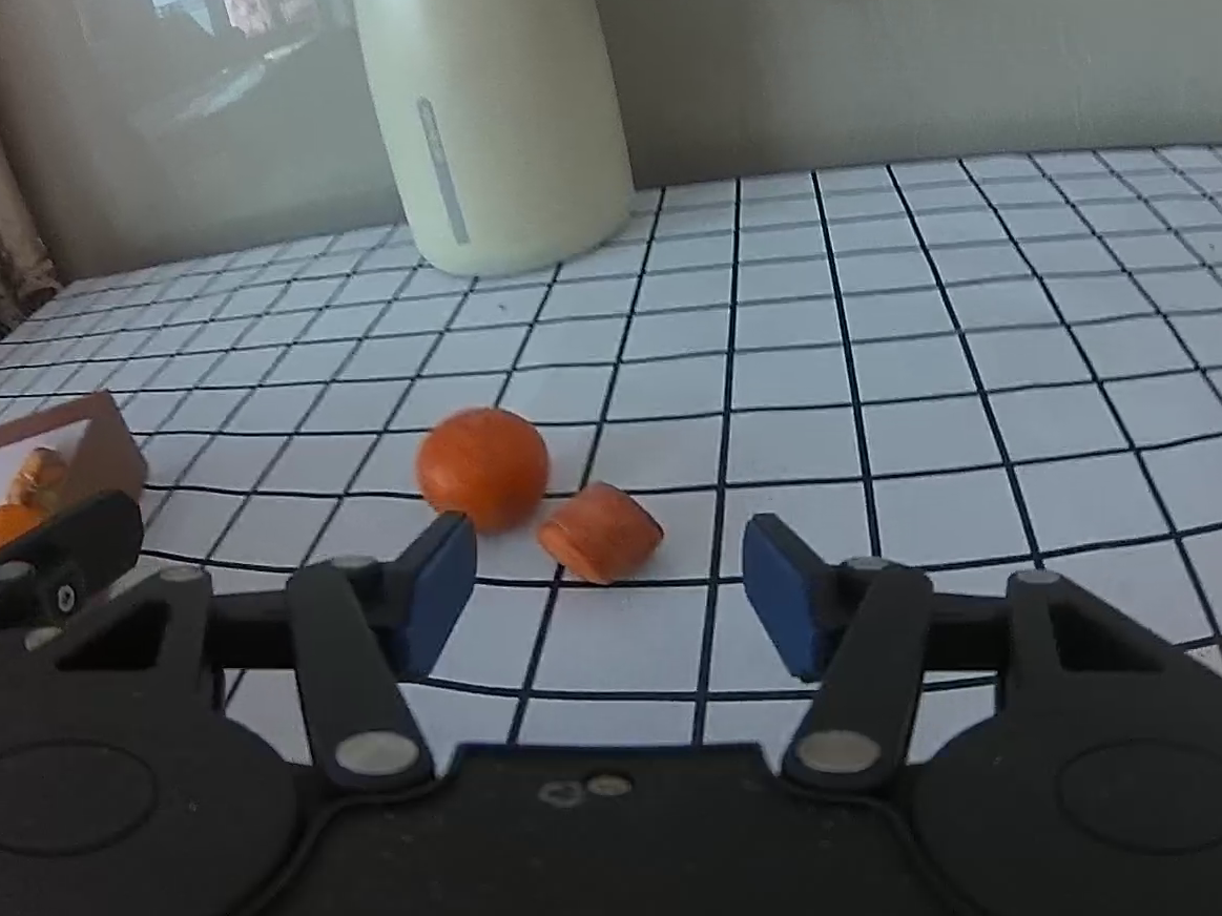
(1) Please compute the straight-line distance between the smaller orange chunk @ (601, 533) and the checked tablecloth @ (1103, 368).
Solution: 19.6 centimetres
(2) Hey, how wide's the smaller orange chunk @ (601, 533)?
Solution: 2.9 centimetres
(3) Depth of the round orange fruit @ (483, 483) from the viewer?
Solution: 23.4 centimetres
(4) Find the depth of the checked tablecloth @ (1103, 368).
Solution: 25.3 centimetres
